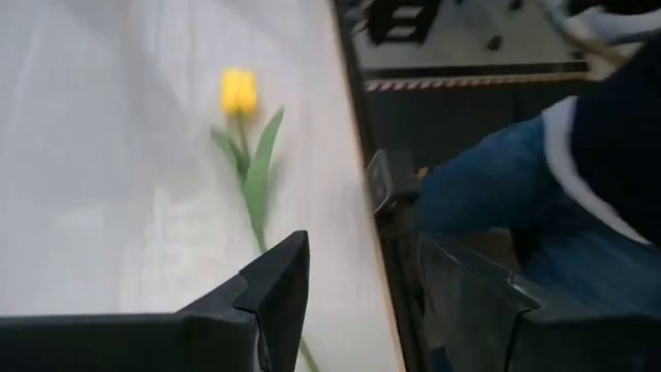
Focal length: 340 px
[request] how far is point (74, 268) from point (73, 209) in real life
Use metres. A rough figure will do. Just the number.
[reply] 0.05
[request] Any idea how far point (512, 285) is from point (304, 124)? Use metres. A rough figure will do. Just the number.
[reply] 0.31
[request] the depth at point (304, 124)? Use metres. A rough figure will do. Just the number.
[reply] 0.36
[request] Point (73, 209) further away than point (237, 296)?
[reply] yep
